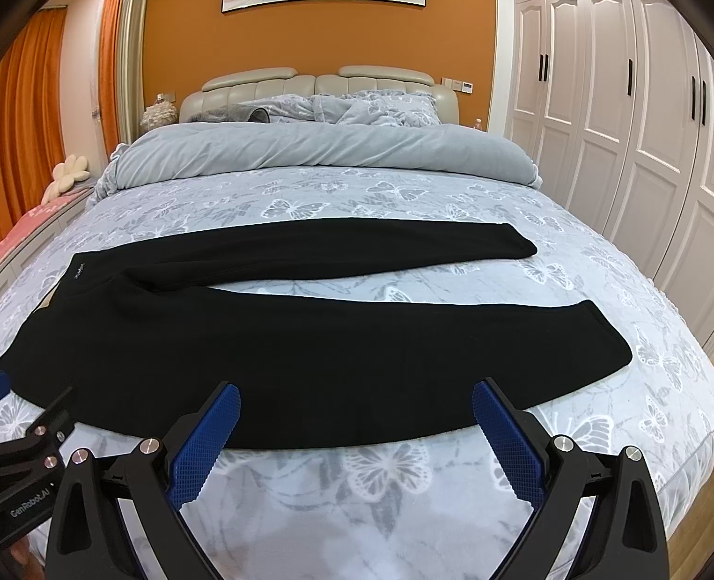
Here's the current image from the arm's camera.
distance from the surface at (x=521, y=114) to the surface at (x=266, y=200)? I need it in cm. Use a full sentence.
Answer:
The direct distance between the surface at (x=521, y=114) and the surface at (x=266, y=200) works out to 214.4 cm.
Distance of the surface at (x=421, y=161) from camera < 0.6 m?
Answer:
no
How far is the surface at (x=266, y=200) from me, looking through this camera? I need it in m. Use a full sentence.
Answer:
From the viewpoint of this photo, the surface at (x=266, y=200) is 0.613 m away.
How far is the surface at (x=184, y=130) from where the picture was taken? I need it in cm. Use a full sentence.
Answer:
Relative to the camera, the surface at (x=184, y=130) sits at a depth of 93.8 cm.
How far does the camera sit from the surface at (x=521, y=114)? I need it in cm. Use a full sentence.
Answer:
In this image, the depth of the surface at (x=521, y=114) is roughly 166.3 cm.
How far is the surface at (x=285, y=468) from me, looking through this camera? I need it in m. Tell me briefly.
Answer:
The depth of the surface at (x=285, y=468) is 0.179 m.
